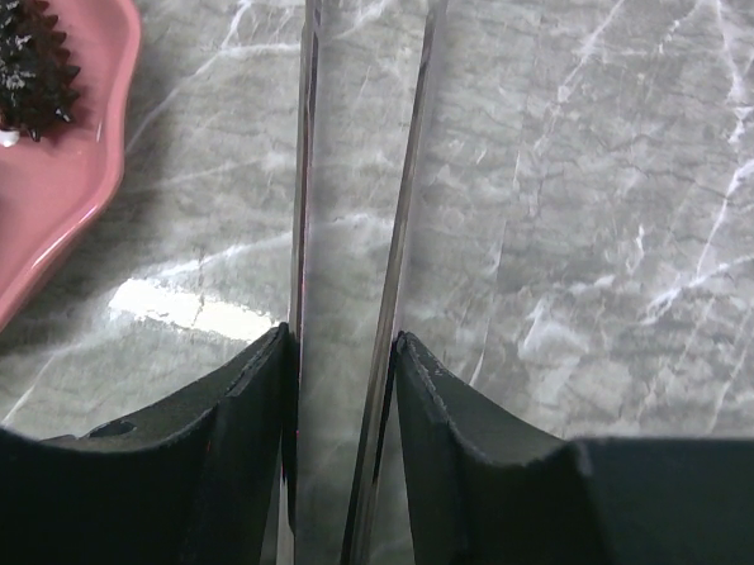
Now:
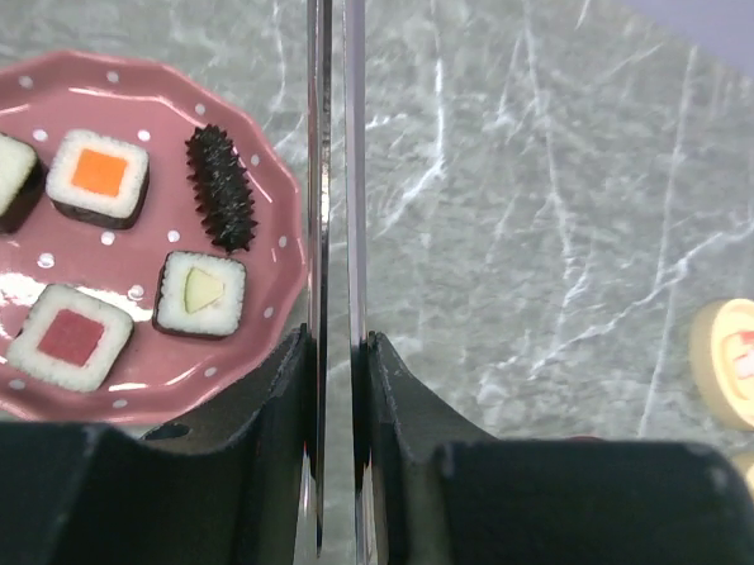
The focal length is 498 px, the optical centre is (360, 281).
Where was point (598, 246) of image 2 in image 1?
out of view
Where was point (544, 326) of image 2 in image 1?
[681, 225]
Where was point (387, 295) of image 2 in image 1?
[340, 138]
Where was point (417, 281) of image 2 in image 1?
[407, 120]
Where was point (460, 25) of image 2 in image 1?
out of view
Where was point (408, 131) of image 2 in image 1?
out of view
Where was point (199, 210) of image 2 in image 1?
out of view
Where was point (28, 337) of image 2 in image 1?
out of view
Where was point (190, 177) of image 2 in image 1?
out of view
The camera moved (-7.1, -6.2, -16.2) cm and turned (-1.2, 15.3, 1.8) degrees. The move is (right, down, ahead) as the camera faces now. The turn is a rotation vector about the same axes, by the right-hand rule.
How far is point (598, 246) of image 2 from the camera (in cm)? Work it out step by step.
In image 1: out of view, so can't triangulate
Depth by eye ≈ 41.4 cm
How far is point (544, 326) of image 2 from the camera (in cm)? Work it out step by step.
In image 1: (681, 225)
Lens distortion: small
Corrected for the turn = (681, 225) rotated by (1.2, -15.3, -1.8) degrees = (516, 215)
Shift in y = 215 - 326 = -111 px
Pixels from centre = 215 - 281 = -66 px
Depth = (focal length × move down - pixels from centre × move ahead) / shift = (498 × (-6.2) - (-66) × (-16.2)) / (-111) = (-3087.6 - 1069.2) / (-111) = -4156.8 / (-111) = 37.4 cm
